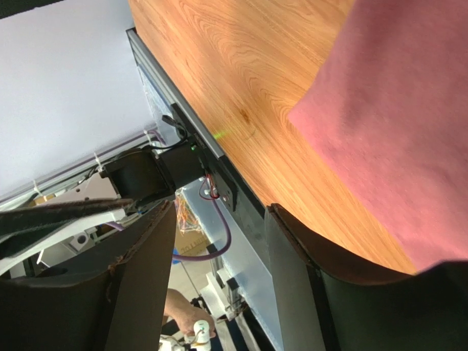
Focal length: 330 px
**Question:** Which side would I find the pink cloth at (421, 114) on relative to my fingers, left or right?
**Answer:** right

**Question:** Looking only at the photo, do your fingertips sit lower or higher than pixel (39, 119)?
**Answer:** lower

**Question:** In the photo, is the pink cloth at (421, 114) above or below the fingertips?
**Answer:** above

